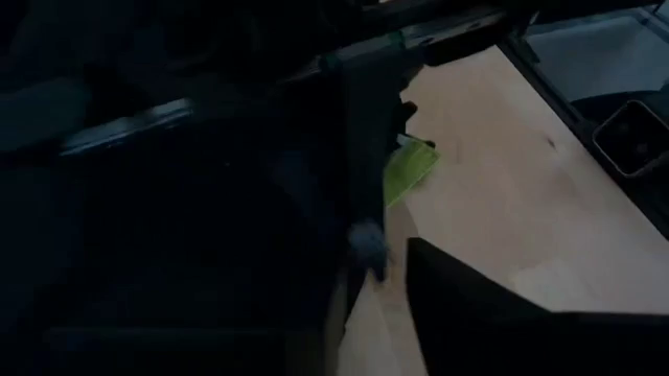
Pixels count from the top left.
Looking through the camera, the surface at 363,243 is about 14.0 cm away.
The distance between the lens and the surface at 496,53 is 33.7 cm.
Of the surface at 77,111 and the surface at 407,344, the more remote from the camera is the surface at 407,344.
Along the camera's viewing axis, the surface at 601,244 is 24.3 cm out.
The scene depth at the surface at 471,155 is 28.0 cm.
The camera sees the surface at 592,49 at a depth of 173.9 cm.
